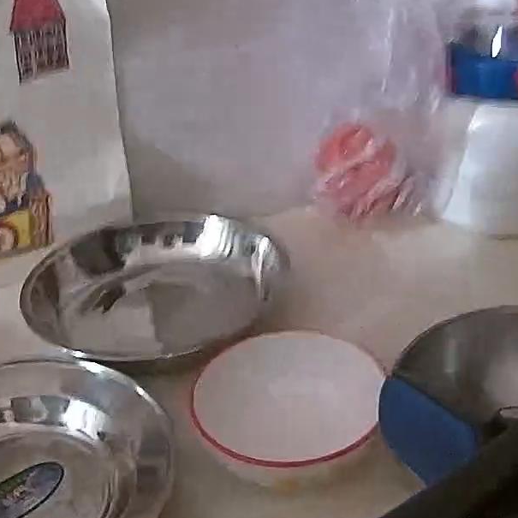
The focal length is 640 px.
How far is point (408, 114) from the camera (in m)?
0.400
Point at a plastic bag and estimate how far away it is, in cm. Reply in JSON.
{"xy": [375, 162], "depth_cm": 43.8}
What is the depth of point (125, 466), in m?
0.288
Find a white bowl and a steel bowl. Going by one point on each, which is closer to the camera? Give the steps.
White bowl: pixel (285, 409), depth ~ 30.0 cm
Steel bowl: pixel (142, 293), depth ~ 43.7 cm
Compare the depths: 30.0 < 43.7
Closer: white bowl
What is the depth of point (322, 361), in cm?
30.3
